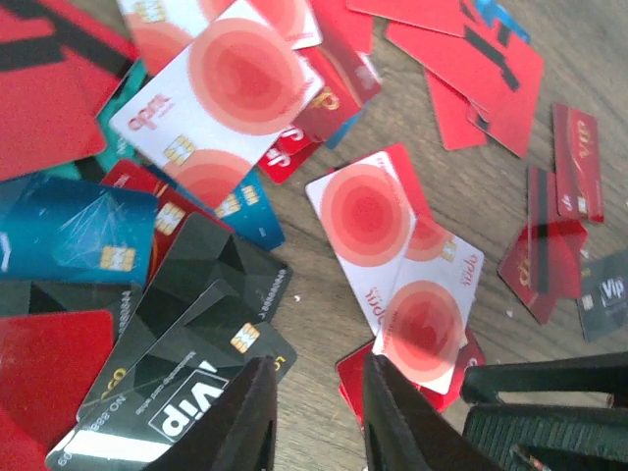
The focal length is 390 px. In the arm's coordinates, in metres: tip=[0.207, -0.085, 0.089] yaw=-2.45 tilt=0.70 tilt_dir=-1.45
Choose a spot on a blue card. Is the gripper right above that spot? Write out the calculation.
Blue card: pixel (69, 231)
Where the gripper would land: (245, 343)
Gap right in the picture ≈ -0.068 m
Gap up in the picture ≈ 0.045 m
Picture right, in the arm's axes = (cos(yaw), sin(yaw)) = (cos(-2.45), sin(-2.45)) = (-0.770, -0.638)
Picture up, in the arm's axes = (-sin(yaw), cos(yaw)) = (0.638, -0.770)
Move = gap right × picture right + gap up × picture up = -0.068 × (-0.770, -0.638) + 0.045 × (0.638, -0.770) = (0.081, 0.009) m
Target = tip + move = (0.207, -0.085) + (0.081, 0.009) = (0.288, -0.076) m
Distance to move = √(0.081² + 0.009²) = 0.081 m
Lined up (within 0.02 m)? 0.081 ≥ 0.02, so no
